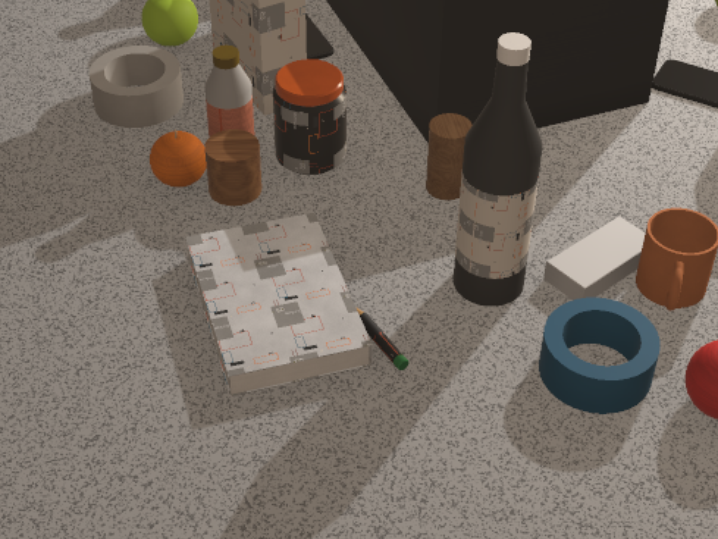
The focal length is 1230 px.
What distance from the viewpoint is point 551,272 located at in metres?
1.312

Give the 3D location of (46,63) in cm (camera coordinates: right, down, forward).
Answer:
(-41.4, -27.2, 162.7)

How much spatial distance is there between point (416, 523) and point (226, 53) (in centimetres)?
58.5

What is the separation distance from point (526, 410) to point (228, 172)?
17.21 inches

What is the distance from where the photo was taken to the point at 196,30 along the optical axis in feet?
5.413

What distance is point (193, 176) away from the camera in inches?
55.61

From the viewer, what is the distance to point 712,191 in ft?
4.733

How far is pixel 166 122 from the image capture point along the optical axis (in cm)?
153.3

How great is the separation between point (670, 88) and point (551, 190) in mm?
266

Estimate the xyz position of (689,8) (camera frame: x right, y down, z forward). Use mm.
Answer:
(470, -372, 1748)

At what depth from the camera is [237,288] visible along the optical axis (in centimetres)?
127.1

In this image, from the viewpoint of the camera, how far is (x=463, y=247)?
1.266m

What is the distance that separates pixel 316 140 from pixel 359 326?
28.1cm

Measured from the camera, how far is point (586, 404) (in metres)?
1.185
